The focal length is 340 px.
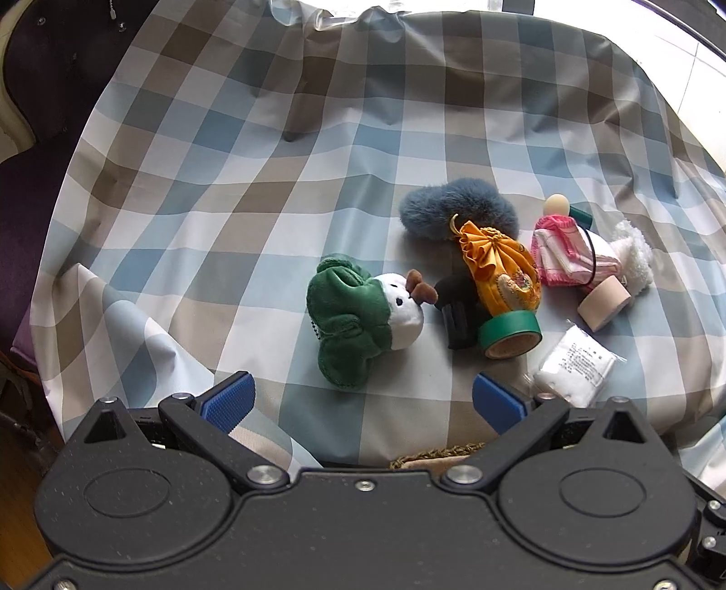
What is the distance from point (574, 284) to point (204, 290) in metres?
0.346

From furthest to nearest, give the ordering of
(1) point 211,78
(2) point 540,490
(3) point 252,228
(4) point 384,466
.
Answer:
1. (1) point 211,78
2. (3) point 252,228
3. (4) point 384,466
4. (2) point 540,490

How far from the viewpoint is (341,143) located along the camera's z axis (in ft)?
1.396

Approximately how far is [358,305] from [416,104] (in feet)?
1.283

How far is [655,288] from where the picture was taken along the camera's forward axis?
27.7 centimetres

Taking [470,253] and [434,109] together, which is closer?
[470,253]

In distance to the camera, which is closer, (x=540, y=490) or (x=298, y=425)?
(x=540, y=490)

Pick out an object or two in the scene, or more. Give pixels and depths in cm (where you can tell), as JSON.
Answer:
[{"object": "orange pouch", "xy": [499, 272], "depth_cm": 22.5}, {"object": "green plush toy", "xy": [359, 318], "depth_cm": 21.9}, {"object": "blue-grey fluffy ball", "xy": [463, 211], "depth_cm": 26.2}, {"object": "dark chair", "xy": [46, 91]}]

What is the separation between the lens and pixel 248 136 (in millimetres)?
451

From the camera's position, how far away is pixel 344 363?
0.739 feet

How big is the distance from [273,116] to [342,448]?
1.535ft

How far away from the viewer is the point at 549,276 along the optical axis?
0.266 metres

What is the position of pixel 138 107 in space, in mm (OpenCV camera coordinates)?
(-340, -282, 366)

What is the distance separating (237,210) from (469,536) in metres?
0.395

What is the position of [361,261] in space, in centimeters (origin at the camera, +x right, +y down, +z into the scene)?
(-0.3, -3.2, 31.1)

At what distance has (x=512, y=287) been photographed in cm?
22.2

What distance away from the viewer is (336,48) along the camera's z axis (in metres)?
0.414

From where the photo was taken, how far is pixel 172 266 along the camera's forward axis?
320mm
